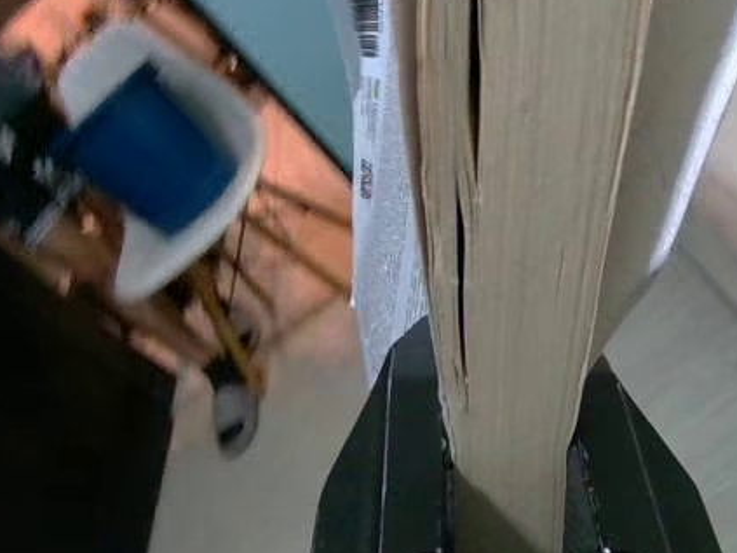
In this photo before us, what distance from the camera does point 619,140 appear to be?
0.06m

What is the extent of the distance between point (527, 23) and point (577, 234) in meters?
0.02

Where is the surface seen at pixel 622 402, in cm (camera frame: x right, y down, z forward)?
(2.8, 1.4, 7.5)

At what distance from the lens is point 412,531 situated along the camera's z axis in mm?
64

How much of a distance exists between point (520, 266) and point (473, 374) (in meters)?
0.01

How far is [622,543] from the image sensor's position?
0.208 feet

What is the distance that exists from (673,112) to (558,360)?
0.082 ft

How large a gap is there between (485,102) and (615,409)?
0.04 metres

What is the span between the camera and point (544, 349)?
0.214 ft

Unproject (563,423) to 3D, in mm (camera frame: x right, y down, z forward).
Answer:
(19, 14, 69)

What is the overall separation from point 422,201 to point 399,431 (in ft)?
0.08

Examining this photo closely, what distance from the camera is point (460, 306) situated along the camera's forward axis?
6.6cm

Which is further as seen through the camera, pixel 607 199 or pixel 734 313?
pixel 734 313

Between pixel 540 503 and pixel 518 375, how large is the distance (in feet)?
0.05

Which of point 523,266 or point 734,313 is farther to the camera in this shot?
point 734,313

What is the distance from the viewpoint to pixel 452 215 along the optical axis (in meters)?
0.06

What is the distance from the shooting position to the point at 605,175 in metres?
0.06

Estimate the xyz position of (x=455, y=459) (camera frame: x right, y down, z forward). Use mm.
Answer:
(9, 19, 72)

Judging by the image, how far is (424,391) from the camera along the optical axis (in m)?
0.08

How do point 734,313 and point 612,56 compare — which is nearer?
point 612,56

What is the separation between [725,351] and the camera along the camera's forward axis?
0.86 m
